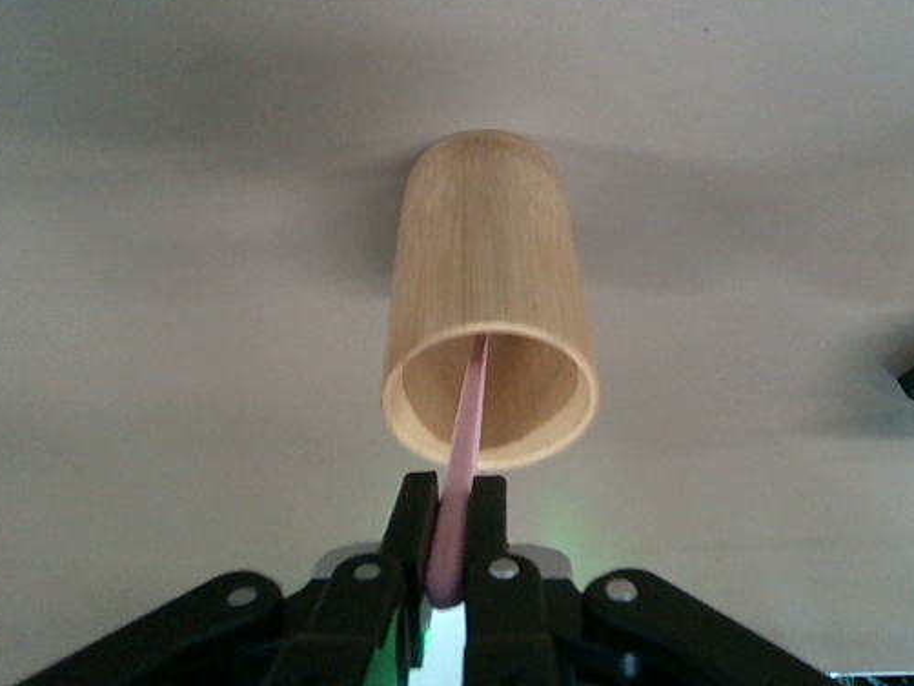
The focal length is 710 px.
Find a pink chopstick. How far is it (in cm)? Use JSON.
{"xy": [446, 559], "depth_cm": 13.4}
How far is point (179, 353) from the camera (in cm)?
41.4
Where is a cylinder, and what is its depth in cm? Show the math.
Pixel: (487, 259)
Endpoints: (392, 300), (583, 300)
Apparent size = 583 - 392 = 191 px
Physical size ~ 7.0 cm
Distance = focal length * physical size / apparent size = 710 * 7.0 / 191 = 26.0 cm
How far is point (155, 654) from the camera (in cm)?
9.5
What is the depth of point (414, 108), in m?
0.31
